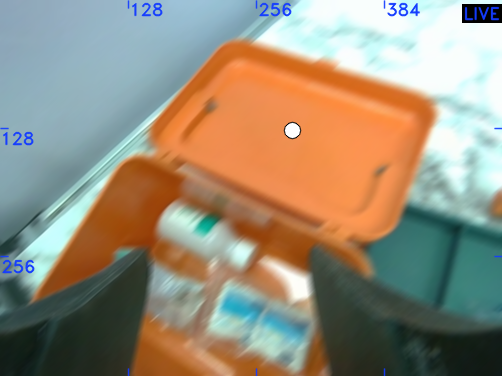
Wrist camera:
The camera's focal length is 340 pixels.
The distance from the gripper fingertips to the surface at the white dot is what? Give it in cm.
Approx. 20.3 centimeters
